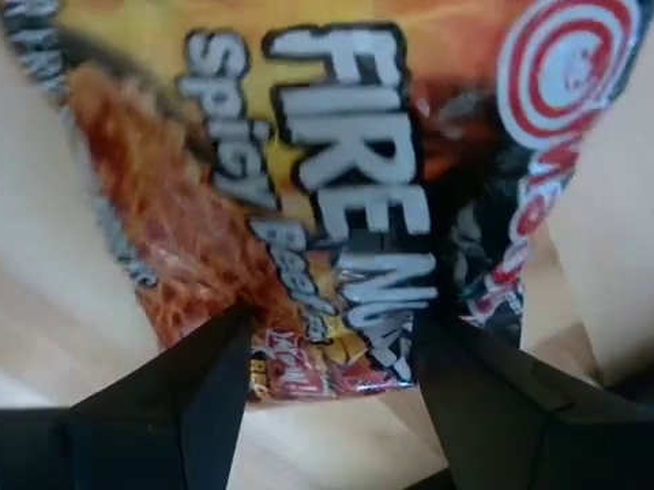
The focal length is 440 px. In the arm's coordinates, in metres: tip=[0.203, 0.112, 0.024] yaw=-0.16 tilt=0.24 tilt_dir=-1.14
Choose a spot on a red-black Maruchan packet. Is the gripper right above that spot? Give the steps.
Red-black Maruchan packet: pixel (315, 177)
Where the gripper would land: (333, 322)
Error right in the picture ≈ -0.008 m
Error up in the picture ≈ 0.044 m
Picture right, in the arm's axes = (cos(yaw), sin(yaw)) = (cos(-0.16), sin(-0.16)) = (0.987, -0.159)
Picture up, in the arm's axes = (-sin(yaw), cos(yaw)) = (0.159, 0.987)
Move = error right × picture right + error up × picture up = -0.008 × (0.987, -0.159) + 0.044 × (0.159, 0.987) = (-0.001, 0.045) m
New position = tip + move = (0.203, 0.112) + (-0.001, 0.045) = (0.202, 0.157) m
Distance to move = √((-0.001)² + 0.045²) = 0.045 m
Lined up (within 0.02 m)? 0.045 ≥ 0.02, so no
